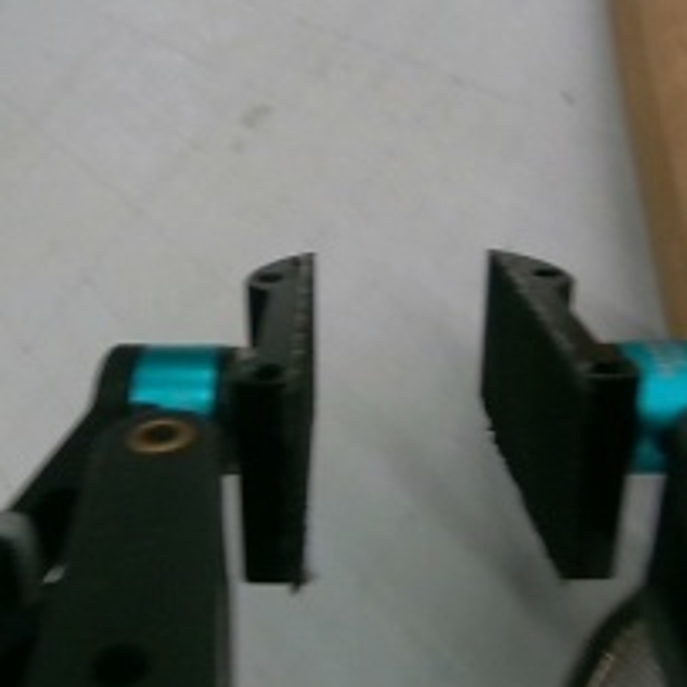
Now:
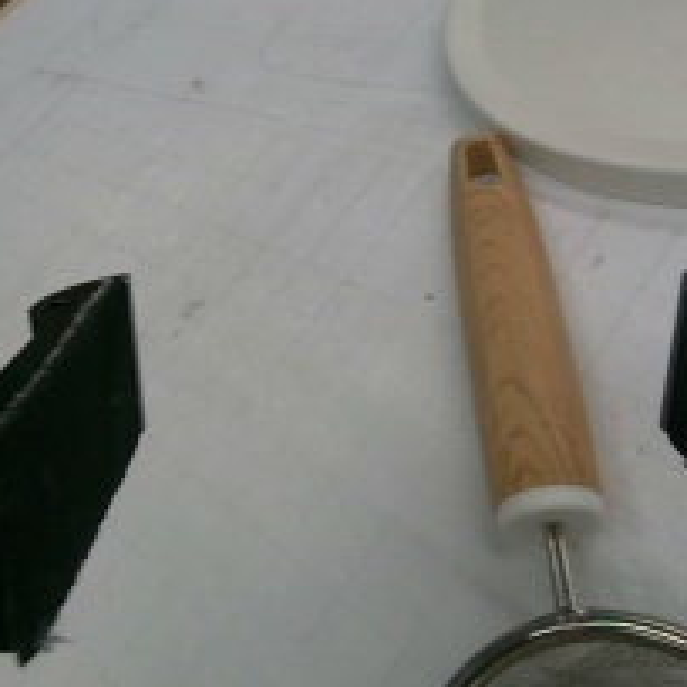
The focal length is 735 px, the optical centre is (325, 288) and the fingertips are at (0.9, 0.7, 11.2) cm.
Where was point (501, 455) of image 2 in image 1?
out of view
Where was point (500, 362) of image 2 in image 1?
out of view
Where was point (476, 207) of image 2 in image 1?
out of view
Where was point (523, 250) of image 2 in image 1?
out of view
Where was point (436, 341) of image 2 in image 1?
[578, 155]
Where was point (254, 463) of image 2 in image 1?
[338, 304]
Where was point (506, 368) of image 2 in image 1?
out of view
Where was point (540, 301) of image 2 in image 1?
out of view
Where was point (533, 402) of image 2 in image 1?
out of view
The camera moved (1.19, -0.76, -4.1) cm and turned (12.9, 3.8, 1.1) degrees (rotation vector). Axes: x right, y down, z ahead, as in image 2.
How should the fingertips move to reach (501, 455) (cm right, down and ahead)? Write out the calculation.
Same point in image 1: out of view, so can't triangulate
Estimated depth ≈ 14.7 cm
Right of the camera = (x − centre x) × depth / focal length = (501 − 325) × 14.7 / 735 = 3.5 cm
Down from the camera = (y − centre y) × depth / focal length = (455 − 288) × 14.7 / 735 = 3.3 cm
From the fingertips = (right, down, depth) − fingertips = (3.5, 3.3, 14.7) − (0.9, 0.7, 11.2) = (2.6, 2.6, 3.5) cm
Would closing now pinch that exact spot? no
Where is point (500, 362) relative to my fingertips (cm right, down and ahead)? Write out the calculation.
Same point in image 1: out of view, so can't triangulate
Estimated depth ≈ 15.9 cm
Right of the camera = (x − centre x) × depth / focal length = (500 − 325) × 15.9 / 735 = 3.8 cm
Down from the camera = (y − centre y) × depth / focal length = (362 − 288) × 15.9 / 735 = 1.6 cm
From the fingertips = (right, down, depth) − fingertips = (3.8, 1.6, 15.9) − (0.9, 0.7, 11.2) = (2.9, 0.9, 4.7) cm
Would closing now pinch that exact spot? no
